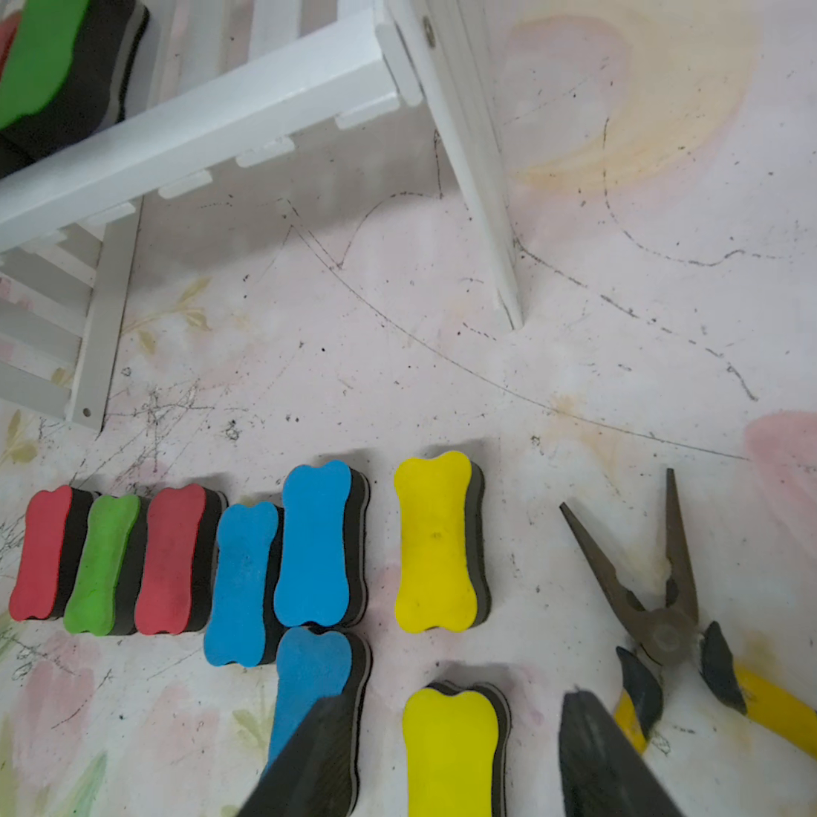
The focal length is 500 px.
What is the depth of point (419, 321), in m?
0.27
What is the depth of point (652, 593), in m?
0.20
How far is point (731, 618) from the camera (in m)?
0.19
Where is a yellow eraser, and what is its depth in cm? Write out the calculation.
Position in the image: (448, 786)
Edges: (408, 789), (503, 793)
Apparent span = √((503 - 408)² + (793 - 789)²) = 95 px
True span ≈ 3.6 cm
Depth = focal length × true span / apparent span = 500 × 3.6 / 95 = 18.9 cm
